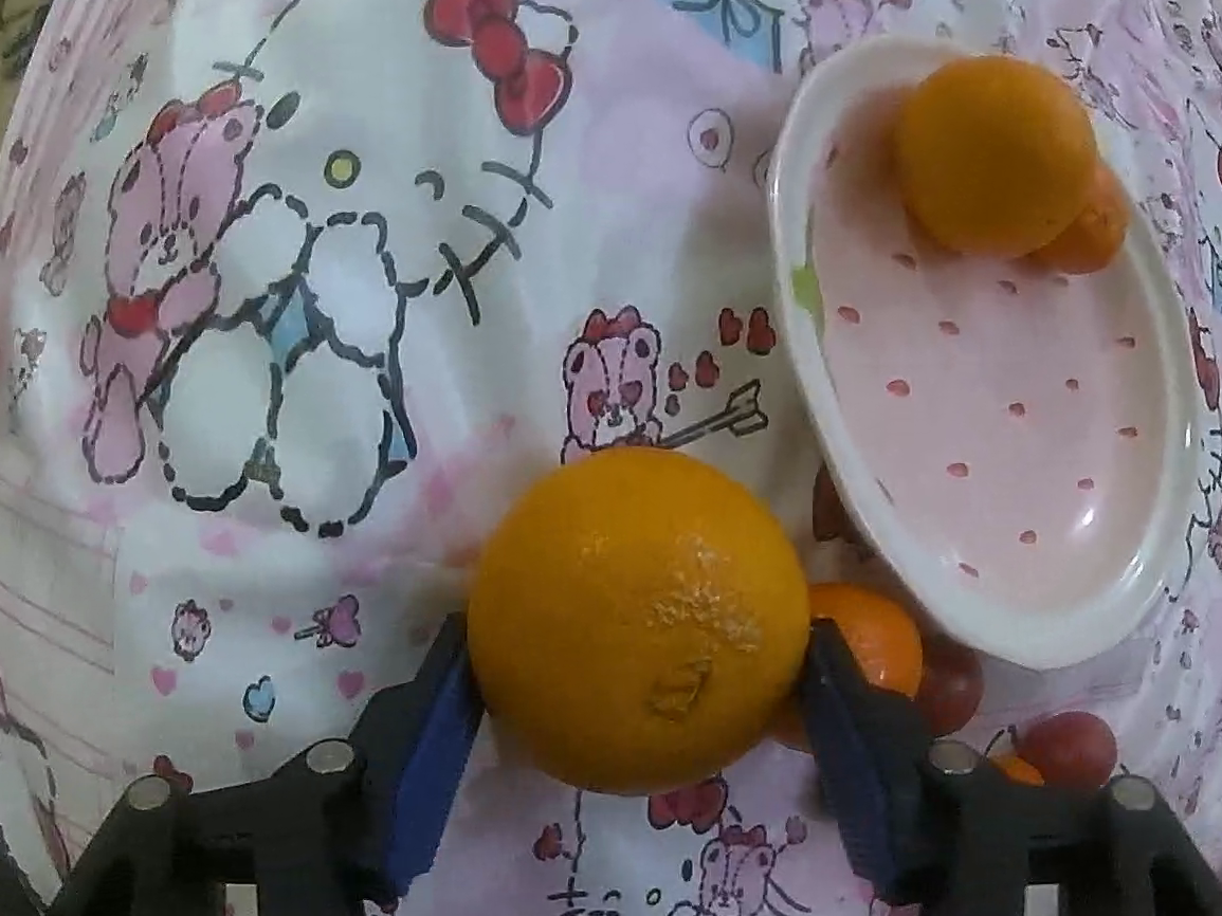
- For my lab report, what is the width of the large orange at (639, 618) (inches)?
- 2.2 in
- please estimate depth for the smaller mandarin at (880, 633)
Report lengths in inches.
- 5.0 in
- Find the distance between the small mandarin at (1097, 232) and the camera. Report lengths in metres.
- 0.170 m
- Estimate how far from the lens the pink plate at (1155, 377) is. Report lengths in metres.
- 0.192 m
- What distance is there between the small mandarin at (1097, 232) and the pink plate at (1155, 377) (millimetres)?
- 67 mm
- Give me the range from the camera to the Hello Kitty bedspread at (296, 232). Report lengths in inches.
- 4.2 in
